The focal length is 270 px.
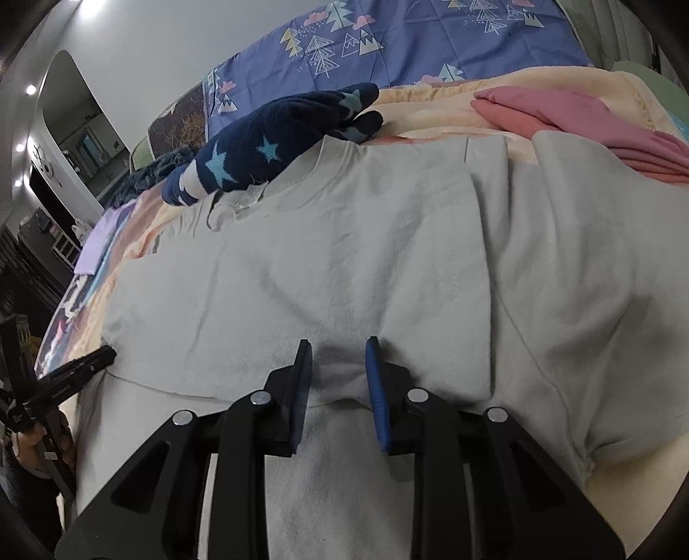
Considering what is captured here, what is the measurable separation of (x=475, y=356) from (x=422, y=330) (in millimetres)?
24

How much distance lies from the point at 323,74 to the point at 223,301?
0.88 meters

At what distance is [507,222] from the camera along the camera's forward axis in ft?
0.34

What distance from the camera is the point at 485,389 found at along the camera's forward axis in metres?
0.07

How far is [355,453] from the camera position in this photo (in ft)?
0.27

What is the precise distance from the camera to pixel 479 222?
11.2cm

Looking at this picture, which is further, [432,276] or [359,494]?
[432,276]

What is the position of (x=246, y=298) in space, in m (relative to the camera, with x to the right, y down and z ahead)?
(-0.059, 0.011, 0.158)

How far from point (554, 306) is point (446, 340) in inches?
1.70

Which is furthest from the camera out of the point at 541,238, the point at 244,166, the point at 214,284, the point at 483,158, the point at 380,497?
the point at 244,166

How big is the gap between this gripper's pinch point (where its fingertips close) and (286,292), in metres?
0.05

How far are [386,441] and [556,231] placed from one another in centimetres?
10.7

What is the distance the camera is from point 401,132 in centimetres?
29.2

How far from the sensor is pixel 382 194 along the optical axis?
0.16m

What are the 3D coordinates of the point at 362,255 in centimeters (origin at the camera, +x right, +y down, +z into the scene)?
(1.1, -1.3, 13.7)

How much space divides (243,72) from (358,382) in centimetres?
115.8

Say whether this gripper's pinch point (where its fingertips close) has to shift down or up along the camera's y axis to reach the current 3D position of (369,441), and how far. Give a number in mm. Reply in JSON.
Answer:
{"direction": "down", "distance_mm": 23}

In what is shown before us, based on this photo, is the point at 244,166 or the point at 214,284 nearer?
the point at 214,284

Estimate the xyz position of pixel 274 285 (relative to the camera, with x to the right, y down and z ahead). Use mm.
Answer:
(-40, 3, 154)

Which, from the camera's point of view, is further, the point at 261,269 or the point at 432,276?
the point at 261,269

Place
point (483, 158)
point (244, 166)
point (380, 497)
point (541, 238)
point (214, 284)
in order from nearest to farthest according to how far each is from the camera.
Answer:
1. point (380, 497)
2. point (541, 238)
3. point (483, 158)
4. point (214, 284)
5. point (244, 166)

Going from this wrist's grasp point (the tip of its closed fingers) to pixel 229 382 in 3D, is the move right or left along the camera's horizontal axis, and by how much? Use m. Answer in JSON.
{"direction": "left", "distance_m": 0.061}

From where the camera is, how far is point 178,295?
7.82 inches

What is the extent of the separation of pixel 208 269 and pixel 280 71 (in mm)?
921

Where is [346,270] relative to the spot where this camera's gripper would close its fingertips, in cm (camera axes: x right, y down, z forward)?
(0.2, -4.1, 0.6)

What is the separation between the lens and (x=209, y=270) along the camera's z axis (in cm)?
19.9

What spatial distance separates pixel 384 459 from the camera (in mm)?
77
